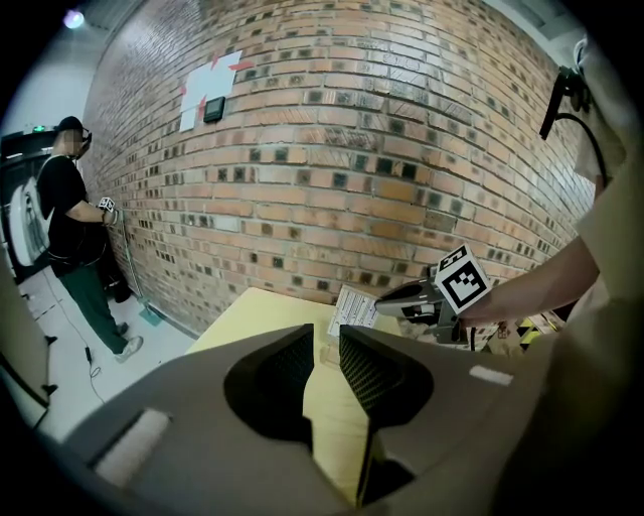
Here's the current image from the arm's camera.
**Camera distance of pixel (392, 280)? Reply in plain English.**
50 centimeters.

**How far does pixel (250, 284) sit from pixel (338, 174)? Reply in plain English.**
approx 54 centimeters

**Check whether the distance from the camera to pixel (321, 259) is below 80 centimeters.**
Yes

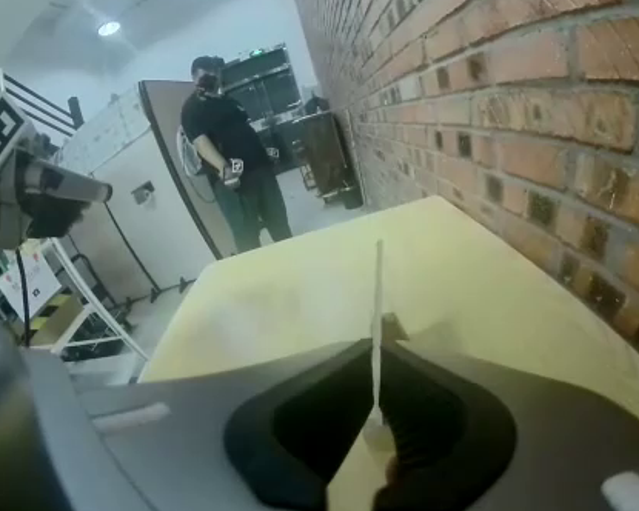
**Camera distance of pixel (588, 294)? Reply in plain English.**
15 centimeters.

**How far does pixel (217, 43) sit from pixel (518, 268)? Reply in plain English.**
approx 621 centimeters

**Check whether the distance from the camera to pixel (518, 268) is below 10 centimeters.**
No

